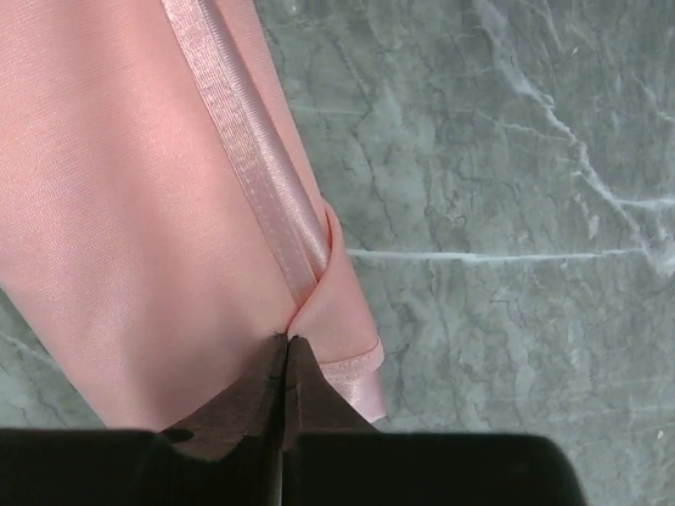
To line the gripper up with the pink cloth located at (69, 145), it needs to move 4.9 centimetres to the left.
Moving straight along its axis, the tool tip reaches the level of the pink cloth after 1.5 centimetres.
